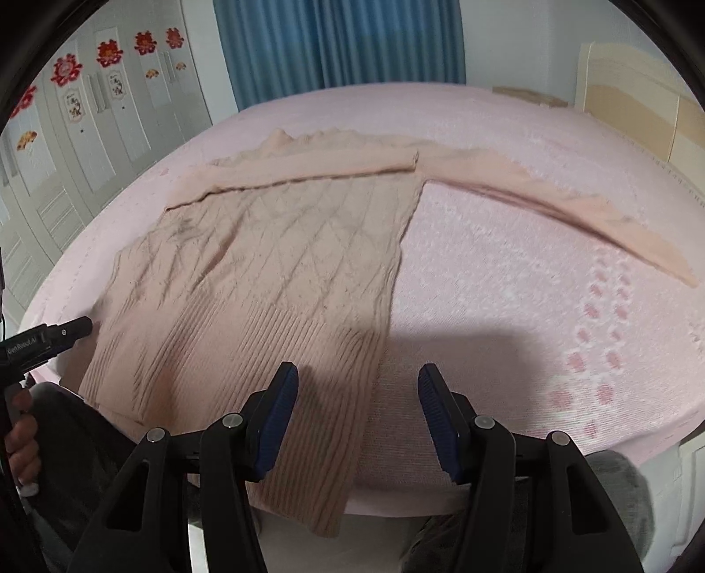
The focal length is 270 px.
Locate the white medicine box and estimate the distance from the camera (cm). I can't spot any white medicine box.
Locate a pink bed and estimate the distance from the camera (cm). <507, 273>, 16.3 cm
